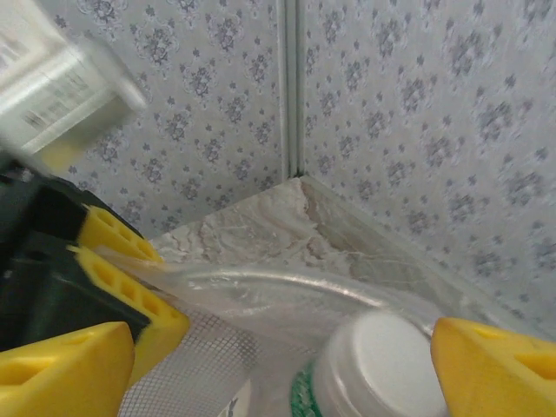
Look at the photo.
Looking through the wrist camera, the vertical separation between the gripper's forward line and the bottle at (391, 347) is 0.029 m down.
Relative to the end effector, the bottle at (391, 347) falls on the right.
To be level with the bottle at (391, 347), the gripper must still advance 0.023 m.
